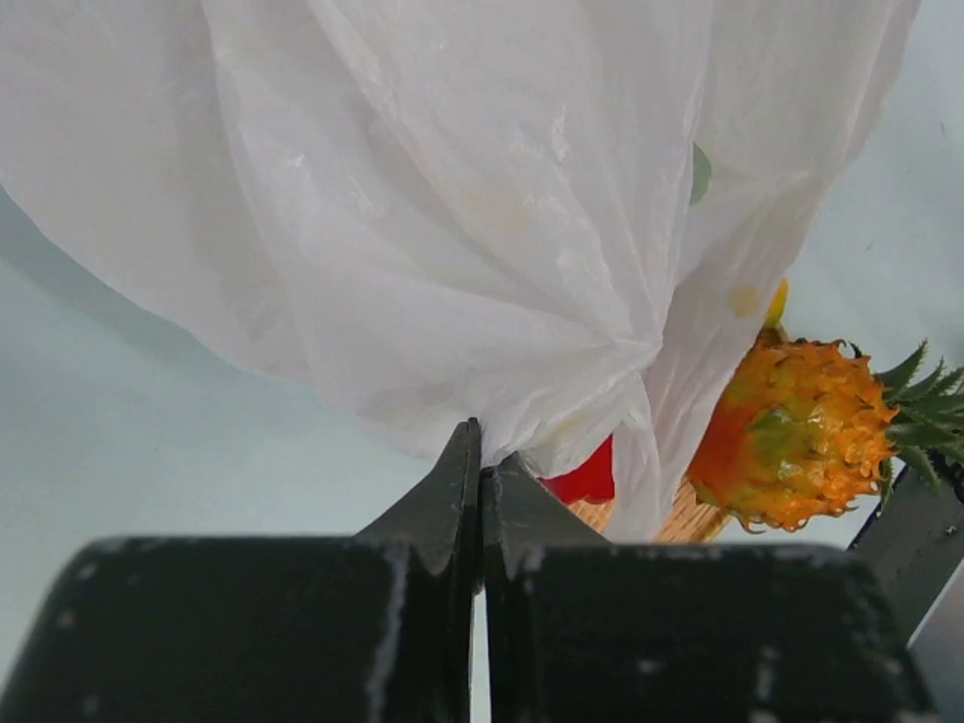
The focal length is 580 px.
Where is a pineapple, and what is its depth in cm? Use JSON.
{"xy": [808, 428], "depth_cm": 26.5}
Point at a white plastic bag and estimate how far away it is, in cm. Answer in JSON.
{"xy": [413, 207], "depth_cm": 17.8}
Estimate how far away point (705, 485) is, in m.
0.296
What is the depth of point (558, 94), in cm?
18.2
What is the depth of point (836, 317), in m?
0.408
